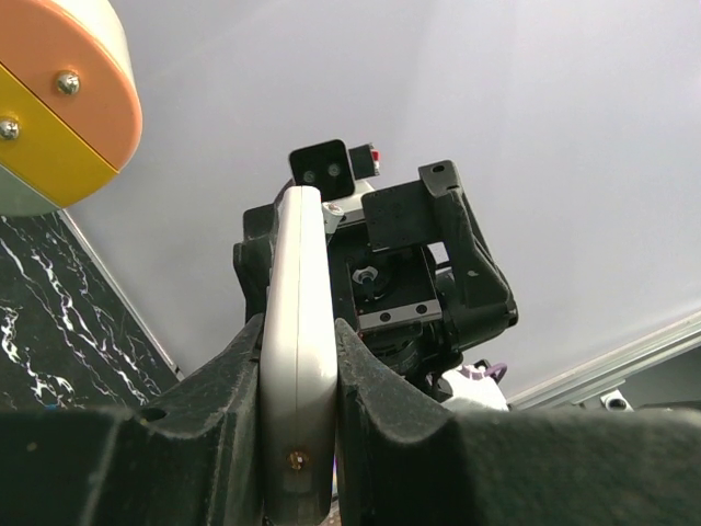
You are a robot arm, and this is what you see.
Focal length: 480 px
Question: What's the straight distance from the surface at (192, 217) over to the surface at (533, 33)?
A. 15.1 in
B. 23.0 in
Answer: B

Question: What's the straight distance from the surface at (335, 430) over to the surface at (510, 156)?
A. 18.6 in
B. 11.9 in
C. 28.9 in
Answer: C

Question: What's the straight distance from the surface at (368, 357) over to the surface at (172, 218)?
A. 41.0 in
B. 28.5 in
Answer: B

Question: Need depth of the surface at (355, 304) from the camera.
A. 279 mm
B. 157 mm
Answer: A

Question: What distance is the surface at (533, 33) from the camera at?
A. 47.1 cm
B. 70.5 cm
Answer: B

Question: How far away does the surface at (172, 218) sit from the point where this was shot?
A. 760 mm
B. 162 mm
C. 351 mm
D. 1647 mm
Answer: A

